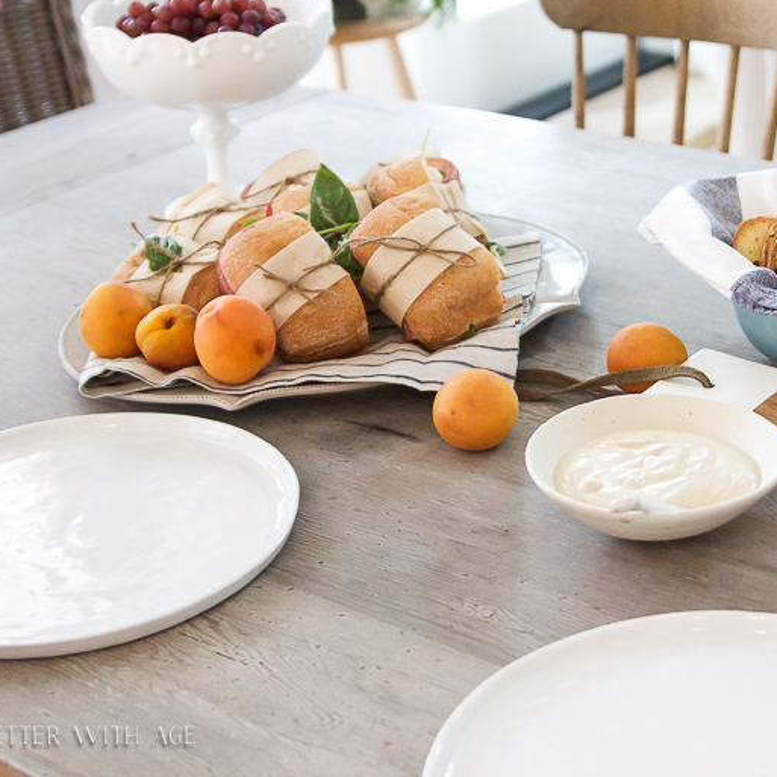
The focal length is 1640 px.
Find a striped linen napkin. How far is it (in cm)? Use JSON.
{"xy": [364, 362], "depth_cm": 112.7}
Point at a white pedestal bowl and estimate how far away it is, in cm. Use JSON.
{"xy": [212, 61], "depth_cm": 131.2}
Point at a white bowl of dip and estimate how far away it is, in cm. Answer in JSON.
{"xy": [655, 462], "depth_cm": 98.7}
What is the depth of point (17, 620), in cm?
91.5
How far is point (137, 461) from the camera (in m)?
1.054
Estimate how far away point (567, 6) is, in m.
1.759
